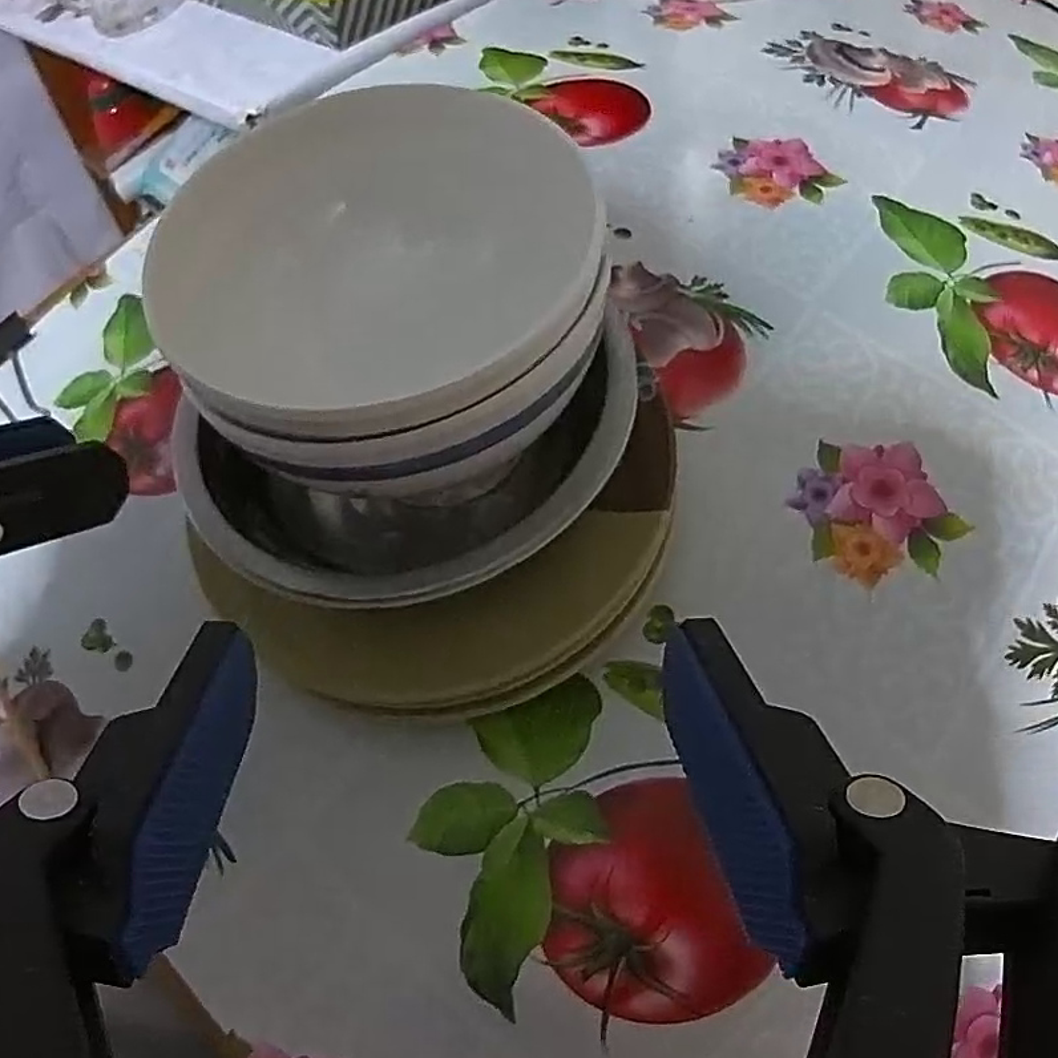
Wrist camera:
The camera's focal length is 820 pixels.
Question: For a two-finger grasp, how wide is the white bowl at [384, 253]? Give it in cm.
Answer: 10.5 centimetres

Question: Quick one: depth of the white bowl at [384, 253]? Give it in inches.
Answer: 7.5 inches

